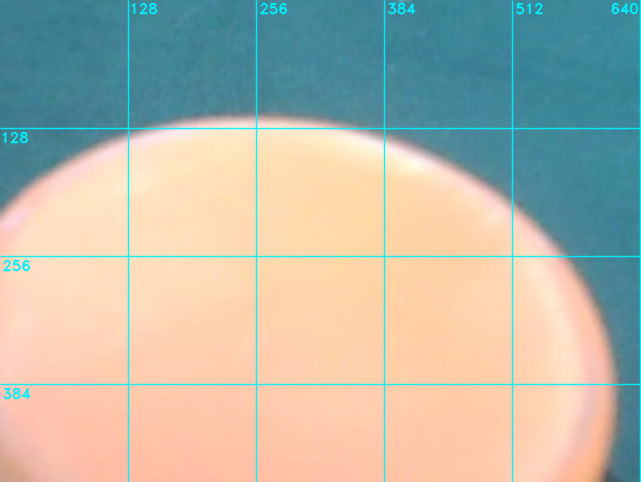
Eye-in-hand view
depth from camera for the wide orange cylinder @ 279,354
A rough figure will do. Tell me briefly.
Depth: 3 inches.
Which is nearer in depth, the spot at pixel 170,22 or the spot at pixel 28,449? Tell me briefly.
The spot at pixel 28,449 is closer.
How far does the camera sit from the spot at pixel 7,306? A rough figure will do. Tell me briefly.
3 inches from the camera.
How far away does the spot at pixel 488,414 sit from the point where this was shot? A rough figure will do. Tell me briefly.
Maybe 3 inches.
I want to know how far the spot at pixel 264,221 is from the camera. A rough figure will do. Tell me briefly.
It's 4 inches away.
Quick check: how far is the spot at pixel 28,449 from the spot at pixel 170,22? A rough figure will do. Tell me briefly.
Best guess: 24 inches.
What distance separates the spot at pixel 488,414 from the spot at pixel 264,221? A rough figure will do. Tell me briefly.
I get 1 inch.
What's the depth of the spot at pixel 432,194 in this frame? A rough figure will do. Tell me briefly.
Around 4 inches.
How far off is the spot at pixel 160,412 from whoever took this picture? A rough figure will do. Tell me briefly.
Its depth is about 3 inches.
